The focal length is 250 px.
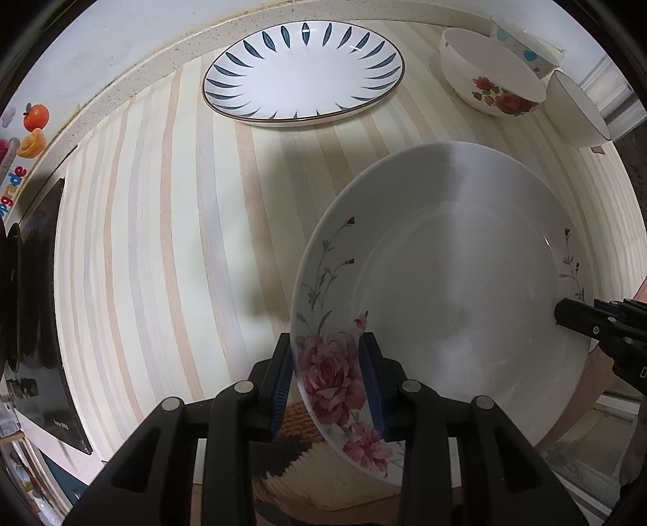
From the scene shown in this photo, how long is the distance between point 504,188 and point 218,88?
0.806 ft

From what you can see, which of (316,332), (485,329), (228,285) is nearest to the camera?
(316,332)

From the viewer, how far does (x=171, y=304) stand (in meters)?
0.168

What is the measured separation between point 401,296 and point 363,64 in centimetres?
22.3

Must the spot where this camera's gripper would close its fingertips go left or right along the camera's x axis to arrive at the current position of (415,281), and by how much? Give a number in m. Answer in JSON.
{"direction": "right", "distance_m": 0.052}

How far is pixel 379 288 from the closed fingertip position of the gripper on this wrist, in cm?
4.0

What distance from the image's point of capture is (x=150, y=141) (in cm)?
18.6

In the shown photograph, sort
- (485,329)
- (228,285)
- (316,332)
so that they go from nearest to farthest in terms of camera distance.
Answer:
(316,332) < (485,329) < (228,285)

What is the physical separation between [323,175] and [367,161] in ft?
0.115

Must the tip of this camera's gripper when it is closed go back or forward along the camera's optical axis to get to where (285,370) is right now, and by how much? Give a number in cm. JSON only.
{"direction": "back", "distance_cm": 4.0}

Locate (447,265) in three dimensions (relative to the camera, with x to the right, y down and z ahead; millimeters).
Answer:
(74, -6, 137)

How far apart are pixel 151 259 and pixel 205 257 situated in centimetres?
5.8

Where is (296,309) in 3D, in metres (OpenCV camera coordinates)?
(-0.012, 0.014, 0.102)

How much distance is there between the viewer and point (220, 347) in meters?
0.163

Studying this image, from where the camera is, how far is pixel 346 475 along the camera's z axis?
14.5 centimetres

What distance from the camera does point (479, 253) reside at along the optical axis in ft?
0.443

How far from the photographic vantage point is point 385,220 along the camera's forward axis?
0.409 ft

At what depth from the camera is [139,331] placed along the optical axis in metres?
0.168

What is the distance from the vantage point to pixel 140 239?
17.5cm

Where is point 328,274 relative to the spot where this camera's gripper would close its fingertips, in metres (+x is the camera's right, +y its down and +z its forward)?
(0.002, -0.035, -0.016)

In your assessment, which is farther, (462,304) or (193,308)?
(193,308)

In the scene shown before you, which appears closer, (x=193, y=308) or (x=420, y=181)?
(x=420, y=181)

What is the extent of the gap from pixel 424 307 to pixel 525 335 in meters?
0.083

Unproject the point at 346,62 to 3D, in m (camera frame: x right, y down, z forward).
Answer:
(0.022, -0.213, 0.181)

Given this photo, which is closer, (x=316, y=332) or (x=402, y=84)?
(x=316, y=332)

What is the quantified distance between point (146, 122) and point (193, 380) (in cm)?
28.2

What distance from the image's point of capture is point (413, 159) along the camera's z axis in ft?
0.361
